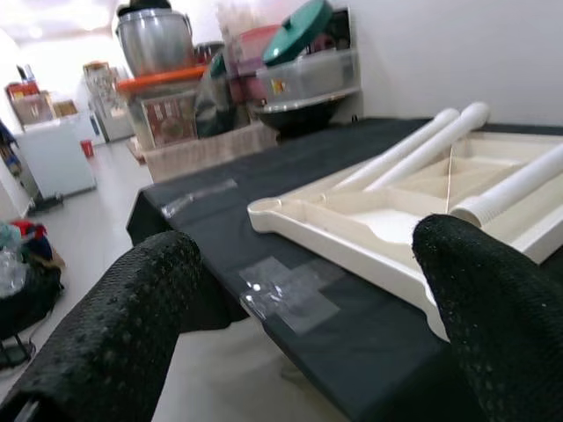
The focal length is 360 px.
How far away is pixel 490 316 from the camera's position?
0.07m

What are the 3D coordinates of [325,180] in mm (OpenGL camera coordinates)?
(75, 55, -654)

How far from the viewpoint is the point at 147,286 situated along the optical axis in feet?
0.24

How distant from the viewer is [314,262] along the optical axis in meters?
0.47

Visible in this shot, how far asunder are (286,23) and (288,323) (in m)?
1.22

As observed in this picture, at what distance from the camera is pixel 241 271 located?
49.2 cm

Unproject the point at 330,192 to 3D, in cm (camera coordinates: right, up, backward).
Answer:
(7.7, 3.0, -61.0)

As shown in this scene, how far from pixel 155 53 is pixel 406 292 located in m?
1.43

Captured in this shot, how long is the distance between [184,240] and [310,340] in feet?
0.94

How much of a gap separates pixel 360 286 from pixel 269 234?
199mm

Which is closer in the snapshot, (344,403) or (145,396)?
(145,396)

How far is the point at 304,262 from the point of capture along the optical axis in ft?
1.57

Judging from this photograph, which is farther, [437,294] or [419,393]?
[419,393]

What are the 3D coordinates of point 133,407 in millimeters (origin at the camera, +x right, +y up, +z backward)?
(-27, -36, -65)

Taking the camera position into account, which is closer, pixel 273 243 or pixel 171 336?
pixel 171 336

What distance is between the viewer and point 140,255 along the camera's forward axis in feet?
0.27

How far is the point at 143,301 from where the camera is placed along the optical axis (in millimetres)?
70

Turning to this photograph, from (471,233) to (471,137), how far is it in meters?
0.72

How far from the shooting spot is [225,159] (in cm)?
157.9

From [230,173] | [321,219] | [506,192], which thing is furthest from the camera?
[230,173]

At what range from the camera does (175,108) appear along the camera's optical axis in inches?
57.55

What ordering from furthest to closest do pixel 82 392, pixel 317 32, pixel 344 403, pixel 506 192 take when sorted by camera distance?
pixel 317 32 > pixel 506 192 > pixel 344 403 > pixel 82 392

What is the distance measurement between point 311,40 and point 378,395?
119.1cm
